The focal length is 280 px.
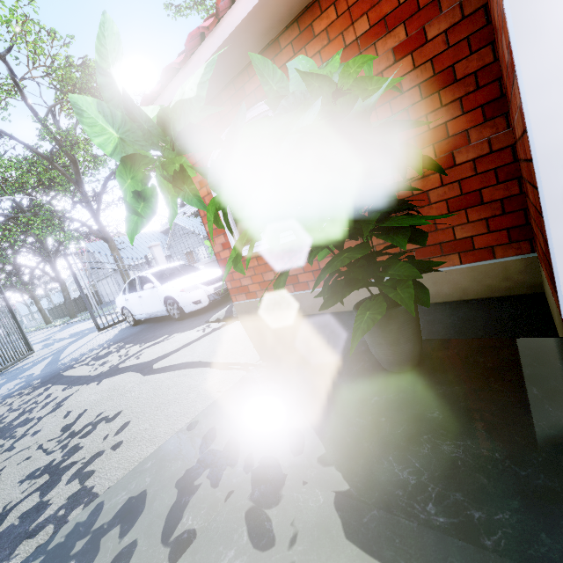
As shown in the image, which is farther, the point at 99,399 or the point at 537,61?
the point at 99,399

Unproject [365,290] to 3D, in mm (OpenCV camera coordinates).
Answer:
(983, 108, 3295)

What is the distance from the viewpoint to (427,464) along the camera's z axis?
86 centimetres

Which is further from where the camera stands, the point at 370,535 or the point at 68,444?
the point at 68,444

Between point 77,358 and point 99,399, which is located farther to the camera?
point 77,358

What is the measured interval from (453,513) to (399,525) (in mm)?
137

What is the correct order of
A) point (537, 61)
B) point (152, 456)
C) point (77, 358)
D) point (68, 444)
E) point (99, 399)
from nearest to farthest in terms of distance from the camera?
point (537, 61) → point (152, 456) → point (68, 444) → point (99, 399) → point (77, 358)

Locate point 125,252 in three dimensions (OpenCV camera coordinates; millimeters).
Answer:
(-15852, -2902, 28578)

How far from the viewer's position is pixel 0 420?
3.94 meters

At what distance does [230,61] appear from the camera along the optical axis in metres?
3.10

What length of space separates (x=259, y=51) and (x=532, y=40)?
3.35 metres

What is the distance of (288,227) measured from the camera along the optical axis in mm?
6074

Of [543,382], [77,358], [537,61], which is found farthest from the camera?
[77,358]

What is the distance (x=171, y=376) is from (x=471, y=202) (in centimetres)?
357

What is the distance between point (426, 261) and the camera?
3.93 ft

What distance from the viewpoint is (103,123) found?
1.05 meters

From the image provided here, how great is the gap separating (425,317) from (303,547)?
232cm

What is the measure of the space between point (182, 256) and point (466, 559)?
96.4 ft

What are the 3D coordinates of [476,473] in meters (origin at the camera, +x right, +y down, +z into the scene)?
(0.54, 0.54, 0.79)

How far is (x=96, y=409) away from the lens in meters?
3.14

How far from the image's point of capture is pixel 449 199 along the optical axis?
2.53 metres

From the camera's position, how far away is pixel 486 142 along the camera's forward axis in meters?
2.26

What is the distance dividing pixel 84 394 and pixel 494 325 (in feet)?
15.5
